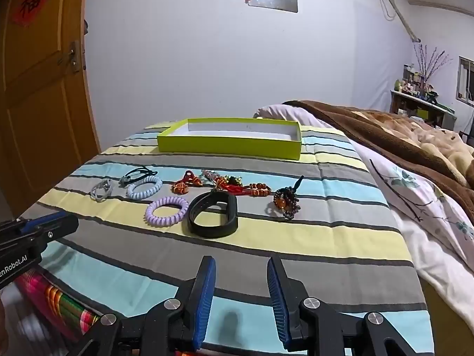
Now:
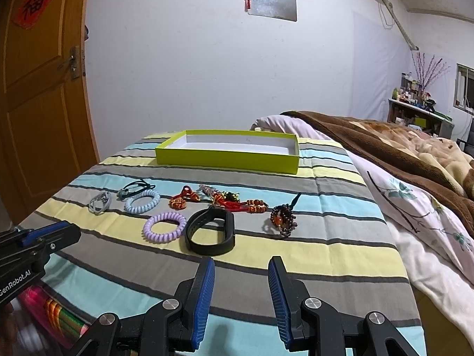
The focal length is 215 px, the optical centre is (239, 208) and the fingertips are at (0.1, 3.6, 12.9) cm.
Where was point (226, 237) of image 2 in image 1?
[229, 219]
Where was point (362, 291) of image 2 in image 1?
[367, 274]
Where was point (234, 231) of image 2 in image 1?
[236, 214]
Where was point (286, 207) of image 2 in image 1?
[289, 190]
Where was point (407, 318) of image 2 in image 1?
[413, 302]
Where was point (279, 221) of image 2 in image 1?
[282, 203]
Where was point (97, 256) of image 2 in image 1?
[98, 241]
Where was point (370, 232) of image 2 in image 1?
[374, 216]
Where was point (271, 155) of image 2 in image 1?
[273, 140]
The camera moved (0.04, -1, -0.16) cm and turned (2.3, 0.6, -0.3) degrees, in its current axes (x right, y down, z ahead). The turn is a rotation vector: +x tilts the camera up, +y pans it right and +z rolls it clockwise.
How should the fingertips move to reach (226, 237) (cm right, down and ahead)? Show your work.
Same point in image 1: (229, 219)
Lens distortion: small
Without the rotation = (229, 219) rotated by (-2.3, -0.6, 0.3) degrees = (227, 228)
Shift in y = 228 − 237 = -9 px, too small to triangulate
Depth by eye ≈ 21.5 cm
Right of the camera = (x − centre x) × depth / focal length = (226 − 239) × 21.5 / 215 = -1.3 cm
Down from the camera = (y − centre y) × depth / focal length = (237 − 208) × 21.5 / 215 = 2.9 cm
From the fingertips = (right, down, depth) − fingertips = (-1.3, 2.9, 21.5) − (0.1, 3.6, 12.9) = (-1.4, -0.7, 8.6) cm
Is that point where the fingertips would close? no
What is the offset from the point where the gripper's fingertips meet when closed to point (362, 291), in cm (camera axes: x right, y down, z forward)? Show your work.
Same point in image 1: (367, 274)
Lens distortion: too large to triangulate
Depth by eye ≈ 16.6 cm
Right of the camera ≈ 11.4 cm
Down from the camera ≈ 7.7 cm
From the fingertips = (right, down, depth) − fingertips = (11.4, 7.7, 16.6) − (0.1, 3.6, 12.9) = (11.3, 4.1, 3.7) cm
Is that point where the fingertips would close? no
